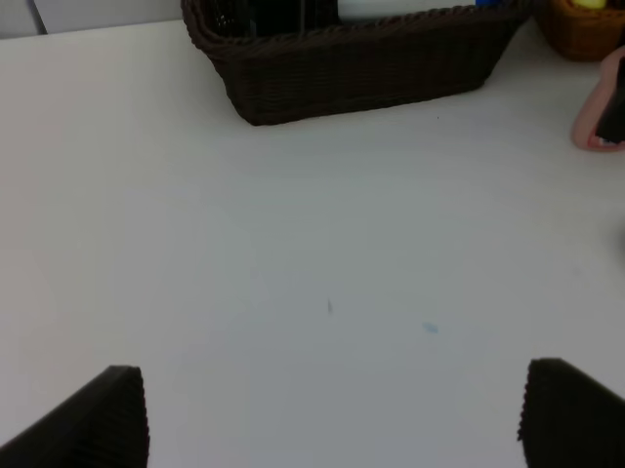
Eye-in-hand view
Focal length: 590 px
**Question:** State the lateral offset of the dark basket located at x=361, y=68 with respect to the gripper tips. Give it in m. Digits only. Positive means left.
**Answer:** -0.036

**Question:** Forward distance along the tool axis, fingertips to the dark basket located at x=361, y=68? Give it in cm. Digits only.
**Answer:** 41.5

